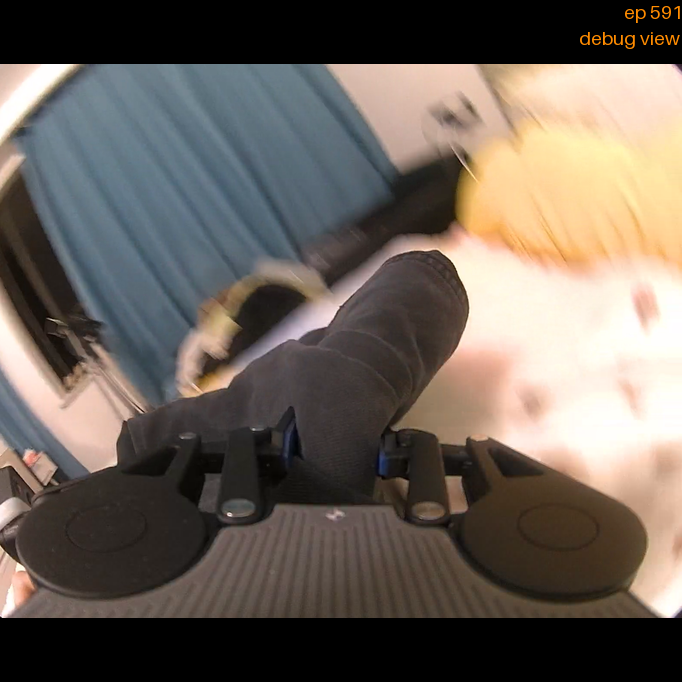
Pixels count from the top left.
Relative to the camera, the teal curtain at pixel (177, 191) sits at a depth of 1.27 m.
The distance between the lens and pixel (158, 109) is 1.08 m.
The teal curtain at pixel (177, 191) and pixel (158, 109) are 0.48 m apart.
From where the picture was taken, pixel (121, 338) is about 1.35 m away.
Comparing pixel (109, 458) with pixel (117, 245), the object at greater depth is pixel (109, 458).
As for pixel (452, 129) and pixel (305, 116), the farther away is pixel (305, 116).
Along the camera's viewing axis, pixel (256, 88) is 1.20 m out.
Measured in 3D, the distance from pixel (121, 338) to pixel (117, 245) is 0.47 m.
